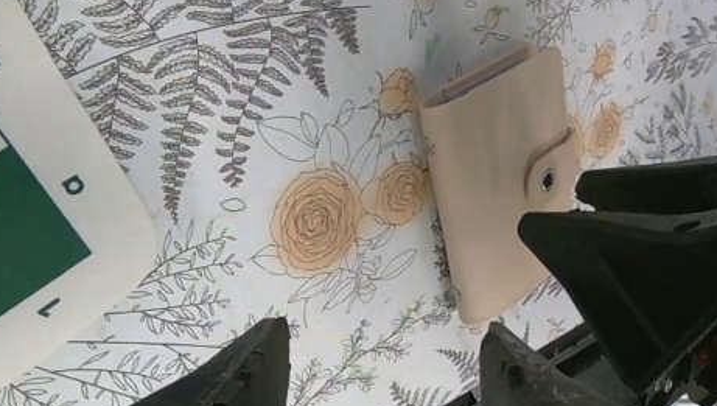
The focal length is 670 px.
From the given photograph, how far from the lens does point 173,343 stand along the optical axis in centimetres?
21.8

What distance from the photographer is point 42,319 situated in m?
0.19

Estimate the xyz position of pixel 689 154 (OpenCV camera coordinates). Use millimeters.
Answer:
(214, -31, 422)

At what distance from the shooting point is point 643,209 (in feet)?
0.87

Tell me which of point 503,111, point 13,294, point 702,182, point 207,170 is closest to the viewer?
point 13,294

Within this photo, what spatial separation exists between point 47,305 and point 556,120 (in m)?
0.21

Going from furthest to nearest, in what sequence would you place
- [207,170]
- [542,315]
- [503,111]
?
[542,315]
[503,111]
[207,170]

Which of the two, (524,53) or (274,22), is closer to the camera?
(274,22)

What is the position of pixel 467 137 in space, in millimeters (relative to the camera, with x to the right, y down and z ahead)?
(43, -25, 261)

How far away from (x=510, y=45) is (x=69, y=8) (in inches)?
7.05

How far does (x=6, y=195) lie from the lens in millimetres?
176

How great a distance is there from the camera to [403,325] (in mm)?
286

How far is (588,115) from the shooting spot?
0.34 metres

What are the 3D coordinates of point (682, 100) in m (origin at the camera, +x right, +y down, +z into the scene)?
(0.196, -0.062, 0.398)

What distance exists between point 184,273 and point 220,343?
0.100ft

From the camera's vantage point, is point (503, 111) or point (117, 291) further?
point (503, 111)

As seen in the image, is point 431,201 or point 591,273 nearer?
point 591,273

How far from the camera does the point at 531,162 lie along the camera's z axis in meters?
0.28

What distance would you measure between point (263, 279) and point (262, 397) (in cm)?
12.2

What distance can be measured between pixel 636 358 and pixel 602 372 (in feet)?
0.65

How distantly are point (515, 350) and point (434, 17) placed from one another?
170mm

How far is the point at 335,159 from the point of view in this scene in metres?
0.24

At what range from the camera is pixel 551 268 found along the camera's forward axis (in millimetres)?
256
